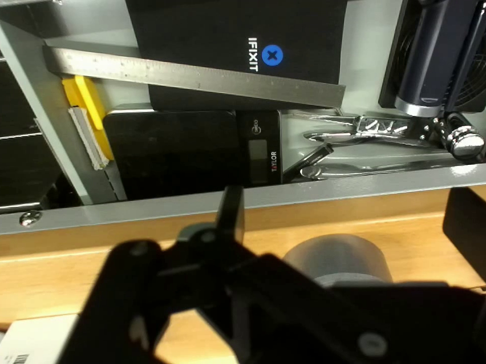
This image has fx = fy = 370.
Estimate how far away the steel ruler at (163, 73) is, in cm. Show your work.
Physical size ≈ 30.3 cm
Endpoints: (46, 58), (342, 97)
Size in pixels = √((342 - 46)² + (97 - 58)²) = 299 px
Depth = focal length × physical size / size in pixels = 370 × 30.3 / 299 = 37.5 cm
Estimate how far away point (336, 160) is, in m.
0.475
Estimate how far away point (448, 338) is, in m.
0.078
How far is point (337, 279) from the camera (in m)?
0.325
